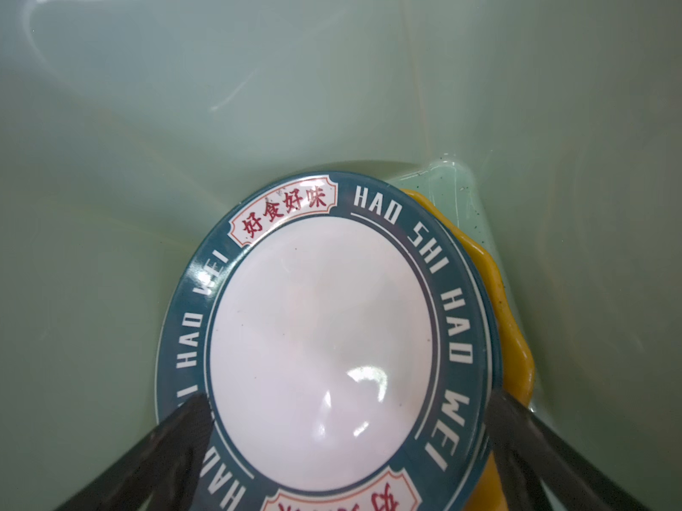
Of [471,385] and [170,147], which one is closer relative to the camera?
[471,385]

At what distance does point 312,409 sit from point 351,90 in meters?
0.156

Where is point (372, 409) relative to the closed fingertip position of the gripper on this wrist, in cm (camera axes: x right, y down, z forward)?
(1.4, 2.3, 4.5)

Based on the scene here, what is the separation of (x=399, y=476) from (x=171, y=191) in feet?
0.653

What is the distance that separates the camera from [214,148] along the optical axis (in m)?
0.173

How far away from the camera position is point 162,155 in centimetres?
17.1

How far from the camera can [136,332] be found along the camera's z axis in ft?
0.559

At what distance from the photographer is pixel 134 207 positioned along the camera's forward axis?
0.177 metres

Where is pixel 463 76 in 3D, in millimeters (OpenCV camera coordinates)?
(57, -79, 129)

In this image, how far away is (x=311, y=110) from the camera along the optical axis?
0.154m

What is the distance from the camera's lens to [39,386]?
130 millimetres

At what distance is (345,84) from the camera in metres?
0.140

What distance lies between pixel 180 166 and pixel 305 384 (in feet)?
0.478

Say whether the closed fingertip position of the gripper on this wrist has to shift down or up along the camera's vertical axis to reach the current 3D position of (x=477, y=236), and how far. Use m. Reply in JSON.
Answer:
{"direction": "up", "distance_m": 0.057}

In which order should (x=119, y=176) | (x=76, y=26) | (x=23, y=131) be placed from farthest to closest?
1. (x=119, y=176)
2. (x=23, y=131)
3. (x=76, y=26)

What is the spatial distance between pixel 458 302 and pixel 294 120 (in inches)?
4.88

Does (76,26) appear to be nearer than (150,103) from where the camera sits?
Yes

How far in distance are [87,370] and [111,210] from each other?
8.0 cm

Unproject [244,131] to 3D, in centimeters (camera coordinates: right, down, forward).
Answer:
(-5.5, -6.7, 16.3)

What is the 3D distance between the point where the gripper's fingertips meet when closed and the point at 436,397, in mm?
52

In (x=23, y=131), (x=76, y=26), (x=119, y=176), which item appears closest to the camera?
(x=76, y=26)

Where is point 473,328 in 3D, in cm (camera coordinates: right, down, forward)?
(5.7, 2.9, 12.3)

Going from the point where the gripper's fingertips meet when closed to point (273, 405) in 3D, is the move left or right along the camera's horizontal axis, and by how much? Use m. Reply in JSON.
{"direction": "left", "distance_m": 0.038}

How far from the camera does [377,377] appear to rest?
0.472 feet

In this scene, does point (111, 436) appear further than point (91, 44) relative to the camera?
Yes

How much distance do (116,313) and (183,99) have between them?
115 mm

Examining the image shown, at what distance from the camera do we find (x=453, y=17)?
108 millimetres
